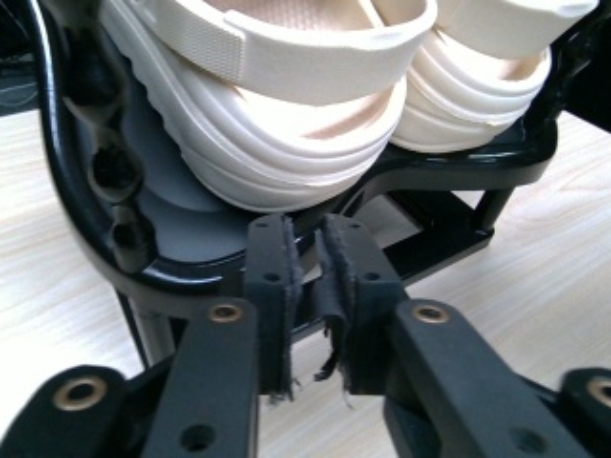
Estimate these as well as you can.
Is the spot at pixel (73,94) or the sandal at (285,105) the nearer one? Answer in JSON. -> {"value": "spot at pixel (73,94)"}
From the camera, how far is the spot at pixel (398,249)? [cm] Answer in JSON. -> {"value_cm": 30.3}
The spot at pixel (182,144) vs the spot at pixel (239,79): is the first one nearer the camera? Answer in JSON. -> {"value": false}
